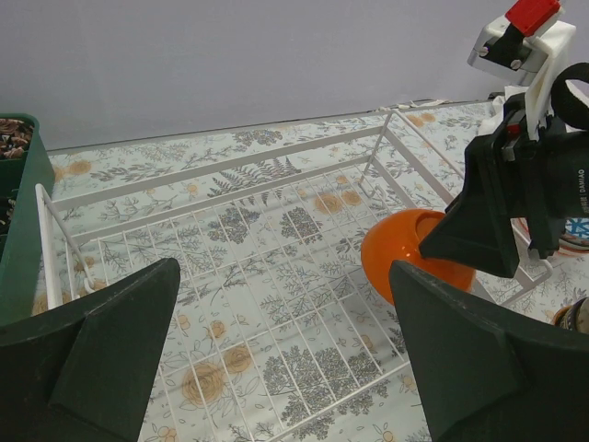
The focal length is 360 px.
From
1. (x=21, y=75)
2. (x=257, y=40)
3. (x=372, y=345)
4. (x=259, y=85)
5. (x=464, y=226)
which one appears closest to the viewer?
(x=464, y=226)

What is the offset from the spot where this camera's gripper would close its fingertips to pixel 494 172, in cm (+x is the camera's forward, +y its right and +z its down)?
(7.0, 12.9, -5.0)

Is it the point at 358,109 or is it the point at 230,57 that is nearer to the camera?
the point at 230,57

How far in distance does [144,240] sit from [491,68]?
1.288 ft

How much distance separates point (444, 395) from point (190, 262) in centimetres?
37.0

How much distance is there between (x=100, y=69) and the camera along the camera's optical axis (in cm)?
47.8

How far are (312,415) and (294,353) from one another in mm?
63

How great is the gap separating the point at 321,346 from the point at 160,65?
1.408ft

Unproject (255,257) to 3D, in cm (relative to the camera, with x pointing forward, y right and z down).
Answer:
(45.0, -4.0, 4.1)

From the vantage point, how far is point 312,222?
1.629 ft

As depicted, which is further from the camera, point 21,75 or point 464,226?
point 21,75

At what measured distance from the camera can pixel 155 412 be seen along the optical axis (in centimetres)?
33.1

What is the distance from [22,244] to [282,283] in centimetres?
27.4

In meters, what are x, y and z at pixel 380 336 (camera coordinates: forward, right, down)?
(0.407, 0.105, 0.127)

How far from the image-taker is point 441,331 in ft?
0.333

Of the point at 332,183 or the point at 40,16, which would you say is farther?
the point at 332,183

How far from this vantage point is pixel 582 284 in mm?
493

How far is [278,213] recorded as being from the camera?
499 mm

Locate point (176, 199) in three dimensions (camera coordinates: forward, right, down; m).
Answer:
(0.490, -0.151, -0.034)

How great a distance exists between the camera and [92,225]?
1.469 ft

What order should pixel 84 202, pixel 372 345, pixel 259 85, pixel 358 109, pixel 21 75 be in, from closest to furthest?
pixel 84 202 < pixel 372 345 < pixel 21 75 < pixel 259 85 < pixel 358 109

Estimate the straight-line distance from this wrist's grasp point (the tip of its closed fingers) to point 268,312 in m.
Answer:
0.271

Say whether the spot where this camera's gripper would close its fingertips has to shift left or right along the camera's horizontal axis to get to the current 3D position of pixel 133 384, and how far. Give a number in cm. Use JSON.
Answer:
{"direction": "left", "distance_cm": 4.5}

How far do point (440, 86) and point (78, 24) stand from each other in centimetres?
64.7

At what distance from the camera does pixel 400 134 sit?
2.134 ft

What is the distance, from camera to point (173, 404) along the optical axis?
0.338 metres

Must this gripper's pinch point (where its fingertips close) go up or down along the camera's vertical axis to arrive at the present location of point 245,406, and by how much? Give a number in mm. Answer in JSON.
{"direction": "down", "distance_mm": 157}
